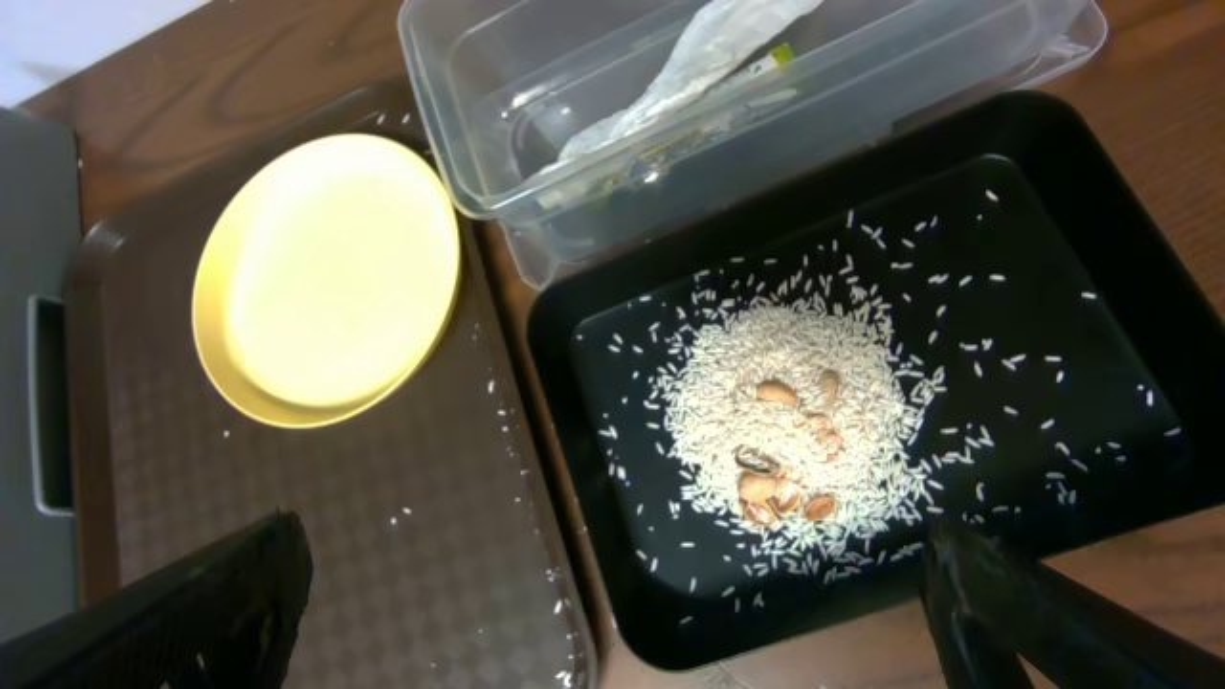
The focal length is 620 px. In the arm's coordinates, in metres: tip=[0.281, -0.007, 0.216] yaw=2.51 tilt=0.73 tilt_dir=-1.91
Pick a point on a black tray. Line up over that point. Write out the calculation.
Black tray: at (1065, 236)
Where the gripper would land: (723, 527)
Error right in the image: about 0.167 m
Error up in the image: about 0.134 m
Image right, in the arm's axes = (cos(yaw), sin(yaw)) = (cos(2.51), sin(2.51)) = (-0.807, 0.590)
Image up, in the arm's axes = (-sin(yaw), cos(yaw)) = (-0.590, -0.807)
Move = error right * image right + error up * image up = 0.167 * (-0.807, 0.590) + 0.134 * (-0.590, -0.807) = (-0.214, -0.010) m
Goal = tip + move = (0.281, -0.007) + (-0.214, -0.010) = (0.067, -0.017) m
Length of the move = sqrt((-0.214)^2 + (-0.010)^2) = 0.214 m
Already lined up (within 0.02 m)? 0.214 >= 0.02, so no
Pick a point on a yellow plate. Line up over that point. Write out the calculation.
Yellow plate: at (330, 261)
Where the gripper would land: (723, 527)
Error right in the image: about -0.237 m
Error up in the image: about 0.158 m
Image right, in the arm's axes = (cos(yaw), sin(yaw)) = (cos(2.51), sin(2.51)) = (-0.807, 0.590)
Image up, in the arm's axes = (-sin(yaw), cos(yaw)) = (-0.590, -0.807)
Move = error right * image right + error up * image up = -0.237 * (-0.807, 0.590) + 0.158 * (-0.590, -0.807) = (0.098, -0.267) m
Goal = tip + move = (0.281, -0.007) + (0.098, -0.267) = (0.379, -0.274) m
Length of the move = sqrt(0.098^2 + (-0.267)^2) = 0.284 m
Already lined up (within 0.02 m)? 0.284 >= 0.02, so no
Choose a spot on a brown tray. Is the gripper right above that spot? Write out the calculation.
Brown tray: at (445, 609)
Where the gripper would land: (723, 527)
Error right in the image: about -0.147 m
Error up in the image: about -0.043 m
Image right, in the arm's axes = (cos(yaw), sin(yaw)) = (cos(2.51), sin(2.51)) = (-0.807, 0.590)
Image up, in the arm's axes = (-sin(yaw), cos(yaw)) = (-0.590, -0.807)
Move = error right * image right + error up * image up = -0.147 * (-0.807, 0.590) + (-0.043) * (-0.590, -0.807) = (0.144, -0.052) m
Goal = tip + move = (0.281, -0.007) + (0.144, -0.052) = (0.425, -0.059) m
Length of the move = sqrt(0.144^2 + (-0.052)^2) = 0.153 m
Lined up (within 0.02 m)? 0.153 >= 0.02, so no
